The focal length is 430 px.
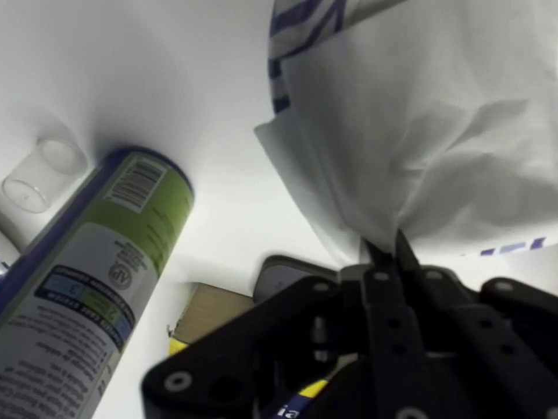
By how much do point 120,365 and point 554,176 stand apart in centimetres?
35.2

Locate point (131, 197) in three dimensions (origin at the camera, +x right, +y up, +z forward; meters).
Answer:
(-0.064, 0.005, 0.191)

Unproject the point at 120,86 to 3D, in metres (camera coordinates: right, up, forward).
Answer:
(-0.071, 0.055, 0.197)

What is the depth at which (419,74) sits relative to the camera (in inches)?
6.12

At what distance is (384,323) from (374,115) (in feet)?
0.286

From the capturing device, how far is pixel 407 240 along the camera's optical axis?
157mm

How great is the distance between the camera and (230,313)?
0.267 metres

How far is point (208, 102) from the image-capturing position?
19.5 cm

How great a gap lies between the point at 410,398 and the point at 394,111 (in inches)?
4.40

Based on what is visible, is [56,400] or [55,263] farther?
[55,263]

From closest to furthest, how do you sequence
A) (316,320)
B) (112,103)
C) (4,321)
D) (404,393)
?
1. (404,393)
2. (316,320)
3. (4,321)
4. (112,103)

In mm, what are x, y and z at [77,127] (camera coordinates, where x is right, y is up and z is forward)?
(-98, 40, 215)

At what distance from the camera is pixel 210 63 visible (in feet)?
0.601

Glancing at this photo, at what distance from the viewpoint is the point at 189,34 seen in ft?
0.579

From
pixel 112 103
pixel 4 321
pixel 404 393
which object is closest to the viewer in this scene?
pixel 404 393

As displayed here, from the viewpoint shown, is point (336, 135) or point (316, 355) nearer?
point (316, 355)

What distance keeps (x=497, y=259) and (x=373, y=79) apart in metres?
0.139

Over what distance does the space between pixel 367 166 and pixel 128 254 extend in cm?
10.0

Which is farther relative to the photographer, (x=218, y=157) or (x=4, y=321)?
(x=218, y=157)

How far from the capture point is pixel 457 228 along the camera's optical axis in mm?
157

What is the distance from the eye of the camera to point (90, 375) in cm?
14.5

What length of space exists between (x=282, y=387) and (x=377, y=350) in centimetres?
3.1

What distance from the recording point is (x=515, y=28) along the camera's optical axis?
152 millimetres
